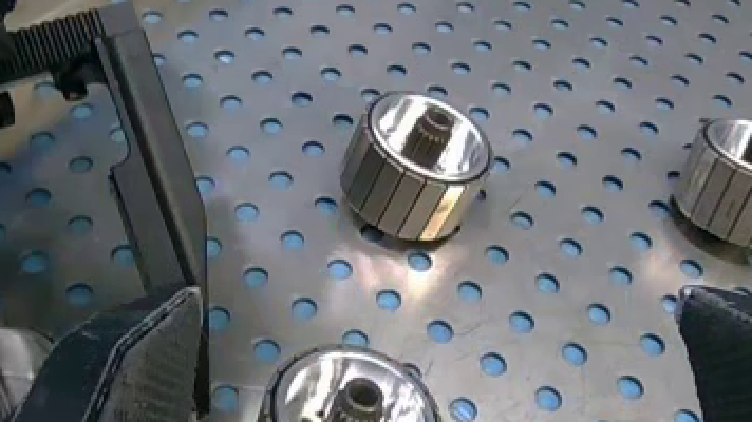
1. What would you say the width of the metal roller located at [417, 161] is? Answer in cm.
3.5
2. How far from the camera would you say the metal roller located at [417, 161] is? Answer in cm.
21.5
